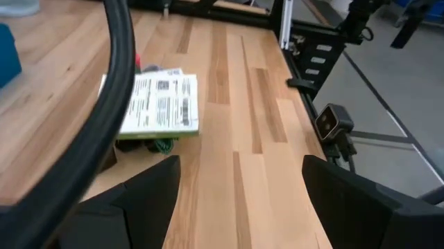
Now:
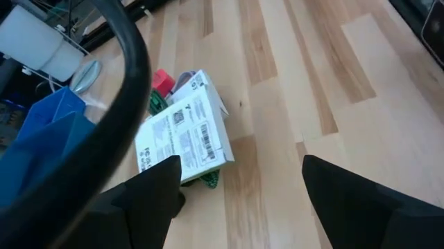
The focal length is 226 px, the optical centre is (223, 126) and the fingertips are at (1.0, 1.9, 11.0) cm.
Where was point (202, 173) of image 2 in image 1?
[165, 135]
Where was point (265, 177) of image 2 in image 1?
[203, 167]
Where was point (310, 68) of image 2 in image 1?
[252, 111]
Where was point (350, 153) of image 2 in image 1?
[267, 169]
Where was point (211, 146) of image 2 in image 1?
[188, 116]
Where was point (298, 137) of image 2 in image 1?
[235, 148]
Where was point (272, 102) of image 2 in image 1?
[221, 119]
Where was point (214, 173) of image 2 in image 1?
[172, 140]
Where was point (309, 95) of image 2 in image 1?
[249, 126]
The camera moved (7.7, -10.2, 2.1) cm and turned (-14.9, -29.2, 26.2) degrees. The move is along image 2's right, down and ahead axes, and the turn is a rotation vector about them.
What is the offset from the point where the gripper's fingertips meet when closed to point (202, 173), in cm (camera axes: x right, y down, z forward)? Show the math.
In image 1: (165, 135)
Lens distortion: small
Without the rotation = (165, 135) rotated by (14.9, 29.2, -26.2) degrees = (276, 75)
Disparity in y = 75 - 173 = -98 px
Pixels from centre = 75 - 126 = -51 px
Depth = (focal length * move down - pixels from centre * move ahead) / disparity = (226 * (-10.2) - (-51) * 2.1) / (-98) = (-2305.2 - (-107.1)) / (-98) = -2198.1 / (-98) = 22.4 cm
Right of the camera = (x - centre x) * depth / focal length = (202 - 223) * 22.4 / 226 = -2.1 cm
Down from the camera = (y - centre y) * depth / focal length = (173 - 126) * 22.4 / 226 = 4.7 cm
Offset = (right, down, depth) - fingertips = (-2.1, 4.7, 22.4) - (1.0, 1.9, 11.0) = (-3.1, 2.8, 11.4) cm
Would the fingertips close on that exact spot? no
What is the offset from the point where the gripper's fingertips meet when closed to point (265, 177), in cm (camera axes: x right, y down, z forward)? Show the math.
In image 1: (203, 167)
Lens distortion: small
Without the rotation = (203, 167) rotated by (14.9, 29.2, -26.2) degrees = (329, 86)
Disparity in y = 86 - 177 = -91 px
Pixels from centre = 86 - 126 = -40 px
Depth = (focal length * move down - pixels from centre * move ahead) / disparity = (226 * (-10.2) - (-40) * 2.1) / (-91) = (-2305.2 - (-84)) / (-91) = -2221.2 / (-91) = 24.4 cm
Right of the camera = (x - centre x) * depth / focal length = (265 - 223) * 24.4 / 226 = 4.5 cm
Down from the camera = (y - centre y) * depth / focal length = (177 - 126) * 24.4 / 226 = 5.5 cm
Offset = (right, down, depth) - fingertips = (4.5, 5.5, 24.4) - (1.0, 1.9, 11.0) = (3.5, 3.6, 13.4) cm
Would the fingertips close on that exact spot? no
